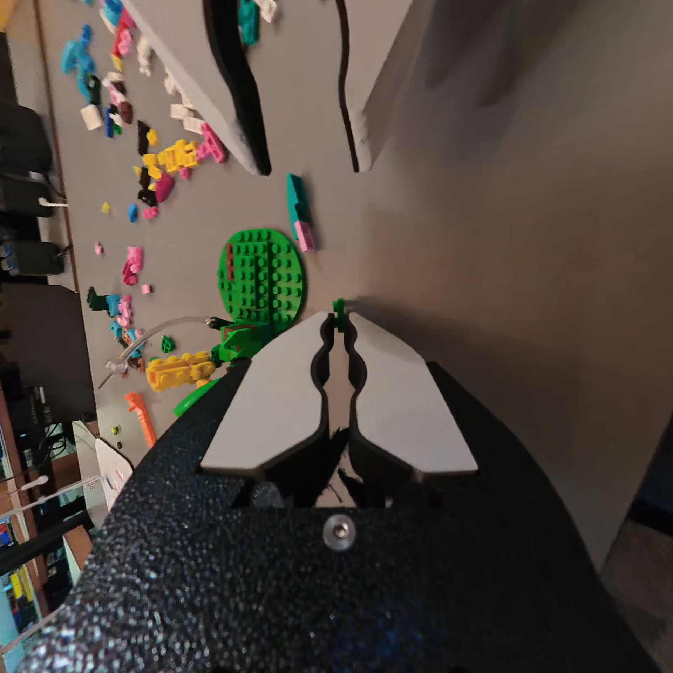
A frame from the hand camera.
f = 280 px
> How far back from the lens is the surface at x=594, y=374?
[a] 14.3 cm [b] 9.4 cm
b
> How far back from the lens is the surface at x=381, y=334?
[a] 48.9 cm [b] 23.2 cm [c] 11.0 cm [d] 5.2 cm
c
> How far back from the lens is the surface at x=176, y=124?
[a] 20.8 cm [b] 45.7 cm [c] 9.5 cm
a
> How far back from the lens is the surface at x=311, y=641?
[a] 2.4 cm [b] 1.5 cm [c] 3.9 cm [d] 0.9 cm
c
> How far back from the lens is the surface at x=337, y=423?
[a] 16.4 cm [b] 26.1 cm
a
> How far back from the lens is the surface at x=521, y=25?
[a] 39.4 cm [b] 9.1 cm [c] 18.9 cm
b
